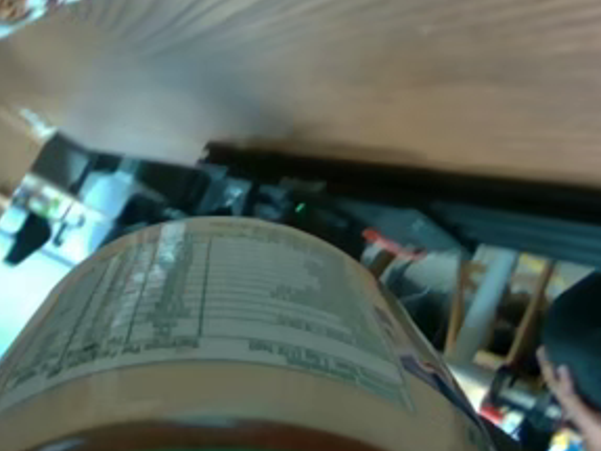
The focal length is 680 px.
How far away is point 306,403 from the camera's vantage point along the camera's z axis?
2.58 inches

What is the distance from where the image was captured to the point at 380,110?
0.343 m

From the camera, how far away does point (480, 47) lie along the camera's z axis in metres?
0.251

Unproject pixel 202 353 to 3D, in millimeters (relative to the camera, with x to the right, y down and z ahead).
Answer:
(-10, 13, 71)

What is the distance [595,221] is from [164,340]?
0.291 metres

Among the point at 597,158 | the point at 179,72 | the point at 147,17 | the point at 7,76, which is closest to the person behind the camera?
the point at 597,158

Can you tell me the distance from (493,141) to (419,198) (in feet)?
0.284

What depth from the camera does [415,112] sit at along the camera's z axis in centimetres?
32.7

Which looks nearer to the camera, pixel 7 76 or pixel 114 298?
pixel 114 298

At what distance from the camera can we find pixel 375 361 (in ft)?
0.252

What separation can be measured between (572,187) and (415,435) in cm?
28.9

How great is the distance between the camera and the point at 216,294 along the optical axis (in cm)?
8.2

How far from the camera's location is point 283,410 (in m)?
0.064

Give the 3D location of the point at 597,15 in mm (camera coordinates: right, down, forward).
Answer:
(87, -62, 209)

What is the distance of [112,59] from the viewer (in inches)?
18.27

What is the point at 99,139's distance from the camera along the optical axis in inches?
30.57

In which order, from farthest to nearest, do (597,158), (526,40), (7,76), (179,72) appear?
(7,76), (179,72), (597,158), (526,40)

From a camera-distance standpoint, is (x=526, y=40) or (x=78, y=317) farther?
(x=526, y=40)

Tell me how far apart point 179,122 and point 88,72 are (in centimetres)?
8.2

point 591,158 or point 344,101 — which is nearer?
point 591,158

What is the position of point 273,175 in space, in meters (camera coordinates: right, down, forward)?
(-0.021, -0.037, 0.493)

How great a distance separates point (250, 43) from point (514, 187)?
0.499 feet

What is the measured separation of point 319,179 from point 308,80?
12.7 cm
